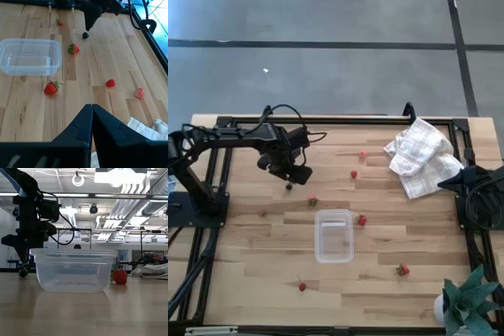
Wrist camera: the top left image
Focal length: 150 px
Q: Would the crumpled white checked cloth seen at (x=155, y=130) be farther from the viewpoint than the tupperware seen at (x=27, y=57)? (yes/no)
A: no
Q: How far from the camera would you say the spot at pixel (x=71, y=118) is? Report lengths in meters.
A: approximately 0.380 meters
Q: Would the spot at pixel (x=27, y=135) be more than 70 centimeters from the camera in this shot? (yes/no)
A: no
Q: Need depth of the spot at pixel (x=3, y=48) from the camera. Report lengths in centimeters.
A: approximately 42.4 centimeters
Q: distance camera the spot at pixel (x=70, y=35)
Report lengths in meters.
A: approximately 0.589 meters
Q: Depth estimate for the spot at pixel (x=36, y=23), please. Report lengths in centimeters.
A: approximately 59.7 centimeters
